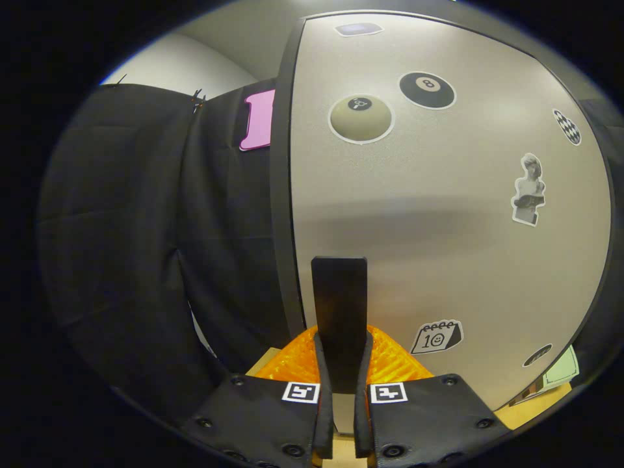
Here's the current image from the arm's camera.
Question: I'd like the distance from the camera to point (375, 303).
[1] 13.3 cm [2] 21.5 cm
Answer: [1] 13.3 cm

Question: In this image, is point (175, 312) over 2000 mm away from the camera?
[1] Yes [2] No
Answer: [2] No

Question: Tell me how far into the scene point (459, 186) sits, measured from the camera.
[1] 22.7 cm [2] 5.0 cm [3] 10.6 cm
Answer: [3] 10.6 cm

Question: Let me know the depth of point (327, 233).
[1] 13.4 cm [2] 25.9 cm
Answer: [1] 13.4 cm

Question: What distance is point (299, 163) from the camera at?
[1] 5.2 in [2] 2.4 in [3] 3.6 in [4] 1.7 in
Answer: [1] 5.2 in

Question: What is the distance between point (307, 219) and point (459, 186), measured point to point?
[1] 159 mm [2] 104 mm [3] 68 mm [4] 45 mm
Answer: [2] 104 mm

